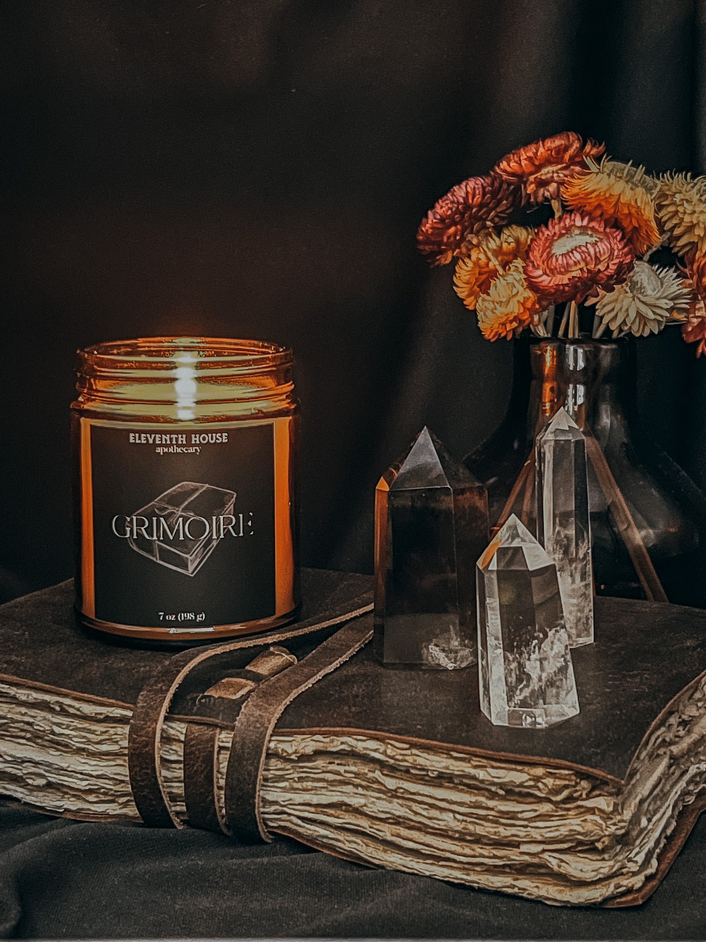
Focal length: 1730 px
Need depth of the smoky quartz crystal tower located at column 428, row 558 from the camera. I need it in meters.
Approximately 0.52 m.
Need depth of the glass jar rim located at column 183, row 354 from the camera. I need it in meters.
Approximately 0.57 m.
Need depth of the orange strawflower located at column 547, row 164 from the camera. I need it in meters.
Approximately 0.60 m.
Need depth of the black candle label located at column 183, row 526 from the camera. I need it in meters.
Approximately 0.54 m.
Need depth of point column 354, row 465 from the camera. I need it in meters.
Approximately 0.71 m.
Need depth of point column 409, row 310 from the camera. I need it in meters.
Approximately 0.70 m.
